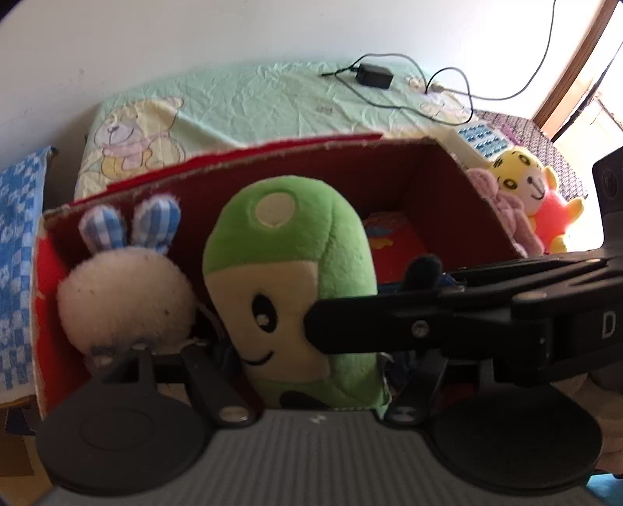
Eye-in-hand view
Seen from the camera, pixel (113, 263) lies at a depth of 11.6 cm.
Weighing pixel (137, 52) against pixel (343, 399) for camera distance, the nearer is pixel (343, 399).
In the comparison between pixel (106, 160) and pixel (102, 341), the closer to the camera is pixel (102, 341).
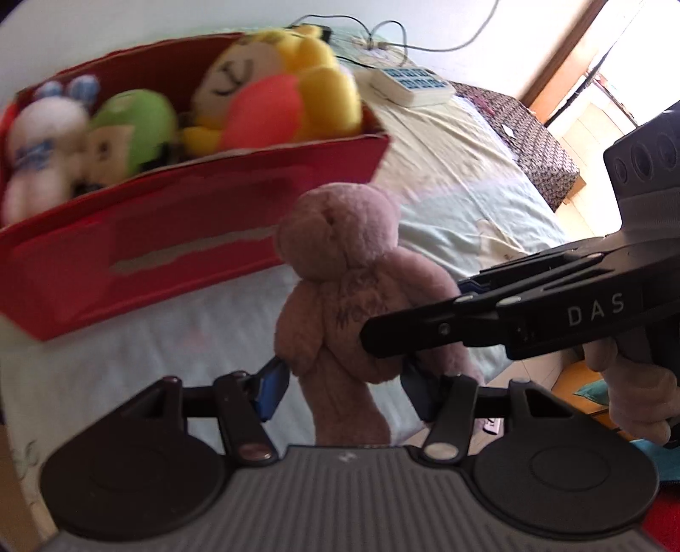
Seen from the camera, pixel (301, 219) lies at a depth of 14.6 cm.
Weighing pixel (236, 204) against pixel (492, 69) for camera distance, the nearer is pixel (236, 204).
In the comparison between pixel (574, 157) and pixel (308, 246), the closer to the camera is pixel (308, 246).
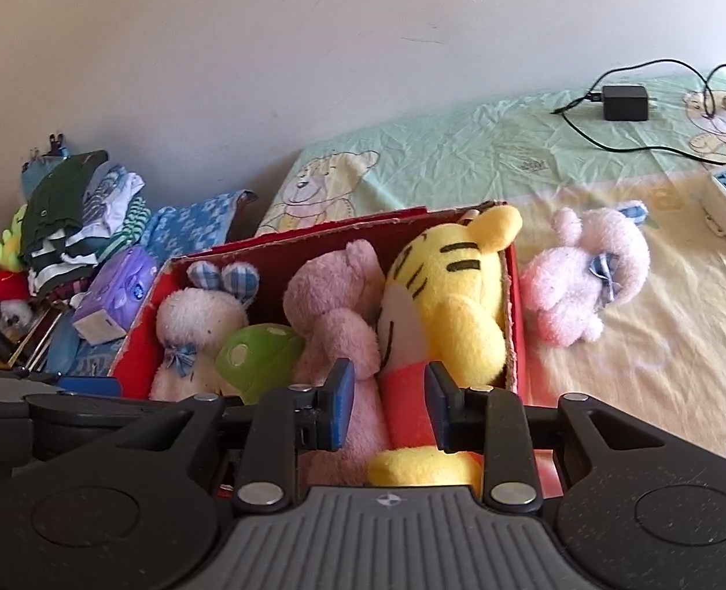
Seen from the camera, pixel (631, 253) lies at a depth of 27.4 cm.
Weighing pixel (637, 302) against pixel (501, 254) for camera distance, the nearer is pixel (501, 254).
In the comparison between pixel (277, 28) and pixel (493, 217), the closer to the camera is pixel (493, 217).
